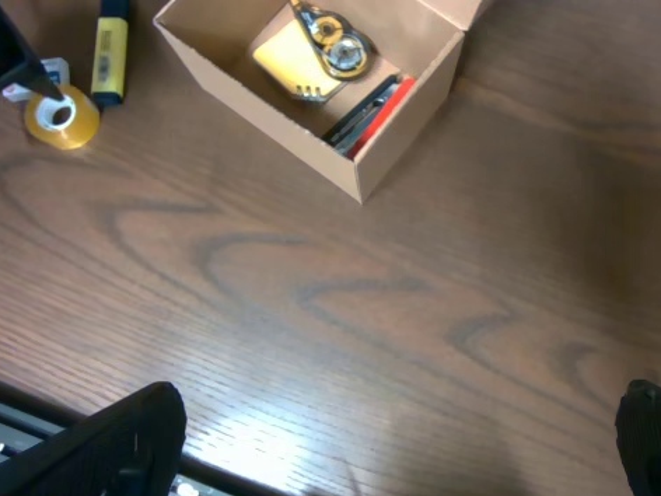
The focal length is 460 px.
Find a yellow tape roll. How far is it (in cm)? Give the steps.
Position in the image: (59, 121)
Edge pixels: (40, 139), (84, 95)
Apparent size = sqrt((84 - 40)^2 + (139 - 95)^2) = 62 px
True size ≈ 5.4 cm
Depth = focal length * true size / apparent size = 460 * 5.4 / 62 = 40.1 cm
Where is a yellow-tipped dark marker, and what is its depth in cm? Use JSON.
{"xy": [109, 65], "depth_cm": 41.2}
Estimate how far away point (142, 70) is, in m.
0.43
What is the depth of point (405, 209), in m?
0.41
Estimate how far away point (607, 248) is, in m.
0.41
